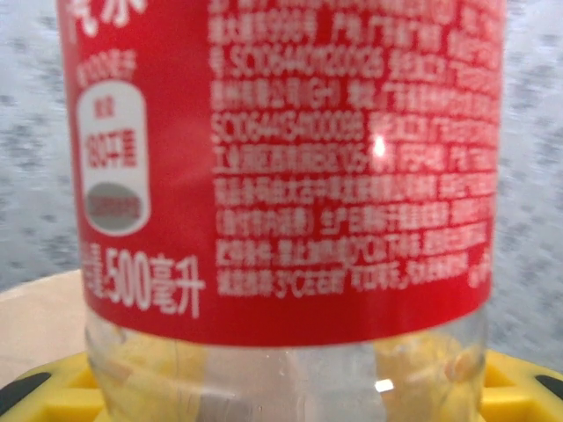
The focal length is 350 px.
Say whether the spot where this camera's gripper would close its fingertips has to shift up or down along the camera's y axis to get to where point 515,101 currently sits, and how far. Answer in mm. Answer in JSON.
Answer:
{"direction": "up", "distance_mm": 153}

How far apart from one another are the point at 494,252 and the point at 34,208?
1.899 ft

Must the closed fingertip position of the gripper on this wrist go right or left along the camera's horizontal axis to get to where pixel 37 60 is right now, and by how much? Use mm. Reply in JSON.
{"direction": "left", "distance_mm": 223}

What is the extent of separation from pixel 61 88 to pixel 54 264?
0.215 metres

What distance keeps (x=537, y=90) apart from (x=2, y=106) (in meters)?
0.536

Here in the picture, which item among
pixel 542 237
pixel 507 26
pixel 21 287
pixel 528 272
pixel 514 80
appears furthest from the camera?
pixel 528 272

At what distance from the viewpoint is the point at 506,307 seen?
536 millimetres

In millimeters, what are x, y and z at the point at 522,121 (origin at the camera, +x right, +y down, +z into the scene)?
(263, -100, 379)

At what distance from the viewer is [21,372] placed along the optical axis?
0.277m

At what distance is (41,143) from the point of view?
1.121 feet

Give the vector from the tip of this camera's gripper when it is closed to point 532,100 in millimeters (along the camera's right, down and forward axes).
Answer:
(265, -155, 276)

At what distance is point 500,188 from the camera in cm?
42.2

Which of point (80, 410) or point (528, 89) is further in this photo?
point (528, 89)

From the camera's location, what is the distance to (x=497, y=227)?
0.453 metres

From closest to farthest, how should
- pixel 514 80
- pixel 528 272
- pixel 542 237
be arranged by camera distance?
pixel 514 80 → pixel 542 237 → pixel 528 272

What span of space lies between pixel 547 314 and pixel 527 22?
1.508ft

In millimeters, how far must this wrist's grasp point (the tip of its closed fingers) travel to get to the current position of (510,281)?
537

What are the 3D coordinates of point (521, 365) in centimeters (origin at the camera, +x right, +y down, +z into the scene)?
(4.5, 3.0, 6.6)

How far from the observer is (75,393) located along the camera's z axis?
58 millimetres

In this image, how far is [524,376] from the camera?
0.062m

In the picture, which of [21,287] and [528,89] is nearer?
[21,287]

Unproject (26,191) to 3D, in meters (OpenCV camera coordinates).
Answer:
(-0.277, -0.022, 0.365)

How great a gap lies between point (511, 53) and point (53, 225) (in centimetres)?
52.2

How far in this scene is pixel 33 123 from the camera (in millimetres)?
331

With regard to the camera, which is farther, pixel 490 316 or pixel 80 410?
pixel 490 316

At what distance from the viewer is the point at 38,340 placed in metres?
0.277

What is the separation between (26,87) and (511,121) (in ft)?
1.620
